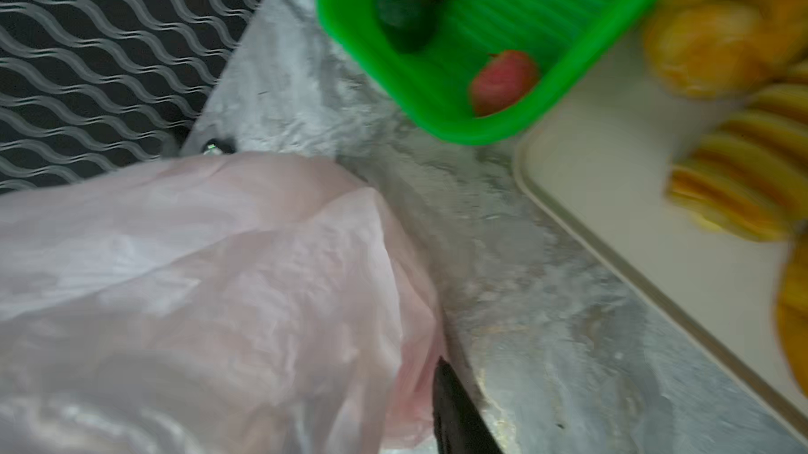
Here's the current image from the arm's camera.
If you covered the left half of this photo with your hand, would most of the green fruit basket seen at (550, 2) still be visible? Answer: Yes
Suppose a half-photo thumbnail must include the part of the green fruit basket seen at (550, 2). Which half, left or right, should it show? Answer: Right
